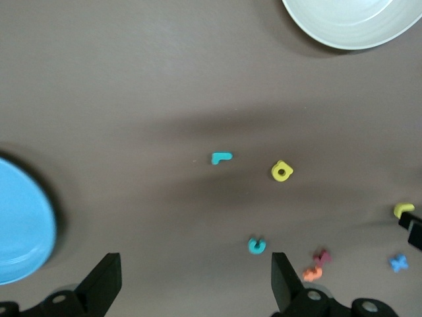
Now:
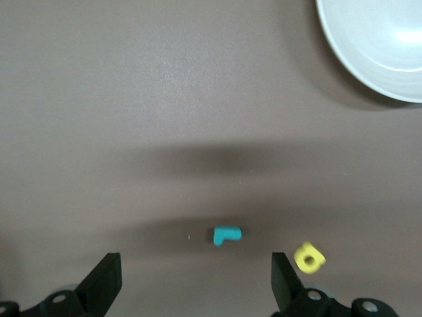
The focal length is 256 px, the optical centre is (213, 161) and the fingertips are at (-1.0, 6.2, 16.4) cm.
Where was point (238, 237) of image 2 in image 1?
[230, 158]
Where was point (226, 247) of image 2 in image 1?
[221, 165]
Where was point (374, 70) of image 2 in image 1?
[322, 26]
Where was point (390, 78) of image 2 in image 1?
[334, 31]
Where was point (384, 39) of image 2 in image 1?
[329, 1]
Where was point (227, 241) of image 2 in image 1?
[222, 160]
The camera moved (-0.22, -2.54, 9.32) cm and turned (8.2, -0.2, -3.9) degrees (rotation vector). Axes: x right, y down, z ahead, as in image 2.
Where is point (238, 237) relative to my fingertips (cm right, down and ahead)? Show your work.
In image 1: (230, 158)
Lens distortion: small
Corrected for the turn = (230, 158) rotated by (-8.2, 0.2, 3.9) degrees = (230, 196)
Parallax in y = 196 - 237 = -41 px
Pixels from centre = 196 - 161 = 35 px
Depth = (focal length * move down - pixels from centre * move ahead) / parallax = (256 * (-2.54) - 35 * 9.32) / (-41) = (-650.24 - 326.2) / (-41) = -976.44 / (-41) = 23.8 cm
Right of the camera = (x - centre x) * depth / focal length = (238 - 213) * 23.8 / 256 = 2.3 cm
Down from the camera = (y - centre y) * depth / focal length = (237 - 161) * 23.8 / 256 = 7.1 cm
Offset = (right, down, depth) - fingertips = (2.3, 7.1, 23.8) - (-1.0, 6.2, 16.4) = (3.3, 0.9, 7.4) cm
Is that point where the fingertips would close? no
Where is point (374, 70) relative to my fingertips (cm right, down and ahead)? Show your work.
In image 1: (322, 26)
Lens distortion: small
Corrected for the turn = (322, 26) rotated by (-8.2, 0.2, 3.9) degrees = (324, 77)
Parallax in x = 324 - 374 = -50 px
Pixels from centre = 324 - 213 = 111 px
Depth = (focal length * move right - pixels from centre * move ahead) / parallax = (256 * (-0.22) - 111 * 9.32) / (-50) = (-56.32 - 1034.52) / (-50) = -1090.84 / (-50) = 21.8 cm
Right of the camera: about 13.9 cm
Down from the camera: about -7.8 cm
Offset = (right, down, depth) - fingertips = (13.9, -7.8, 21.8) - (-1.0, 6.2, 16.4) = (14.9, -14.0, 5.4) cm
Is that point where the fingertips would close? no
